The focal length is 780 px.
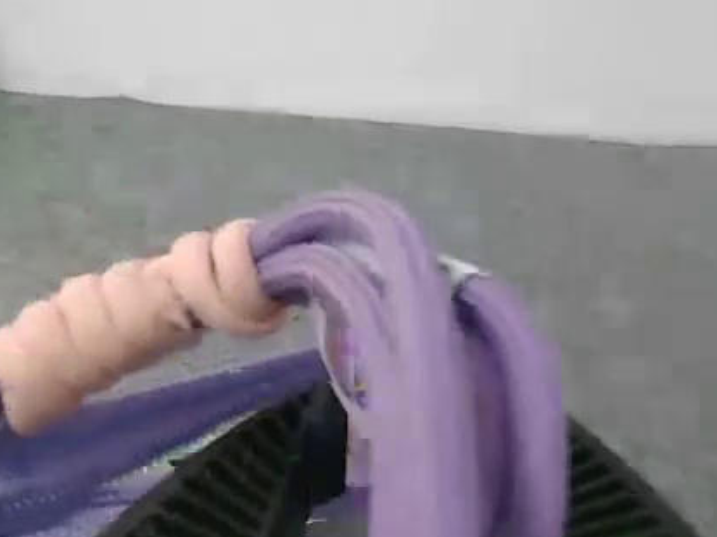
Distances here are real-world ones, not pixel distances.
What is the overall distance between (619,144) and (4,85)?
0.43 m

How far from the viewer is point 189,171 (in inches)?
18.68

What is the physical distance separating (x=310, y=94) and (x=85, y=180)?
0.521 ft

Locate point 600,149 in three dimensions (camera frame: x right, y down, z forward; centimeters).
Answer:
(14.8, -7.3, 46.7)

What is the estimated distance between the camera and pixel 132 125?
51.8 cm

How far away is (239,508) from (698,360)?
0.30 meters

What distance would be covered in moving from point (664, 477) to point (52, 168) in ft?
1.26

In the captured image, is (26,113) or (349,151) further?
(26,113)

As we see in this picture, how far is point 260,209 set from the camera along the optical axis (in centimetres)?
44.3

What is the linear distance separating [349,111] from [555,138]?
0.450 ft

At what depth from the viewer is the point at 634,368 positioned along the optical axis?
0.34m

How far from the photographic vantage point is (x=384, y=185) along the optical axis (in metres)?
0.45

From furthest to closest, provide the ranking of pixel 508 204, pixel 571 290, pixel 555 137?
pixel 555 137, pixel 508 204, pixel 571 290

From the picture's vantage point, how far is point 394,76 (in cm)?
51.9

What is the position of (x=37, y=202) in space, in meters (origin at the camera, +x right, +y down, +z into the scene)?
(-0.183, -0.038, 0.459)

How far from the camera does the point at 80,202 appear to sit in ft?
1.50

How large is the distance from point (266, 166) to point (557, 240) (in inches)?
7.11

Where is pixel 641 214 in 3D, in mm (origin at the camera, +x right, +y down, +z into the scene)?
(156, -29, 418)

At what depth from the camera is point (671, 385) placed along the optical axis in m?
0.33

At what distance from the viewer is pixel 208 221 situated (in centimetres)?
43.8

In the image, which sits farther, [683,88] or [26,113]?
[26,113]

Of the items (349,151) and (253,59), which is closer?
(349,151)

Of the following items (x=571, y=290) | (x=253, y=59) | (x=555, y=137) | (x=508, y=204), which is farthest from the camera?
(x=253, y=59)
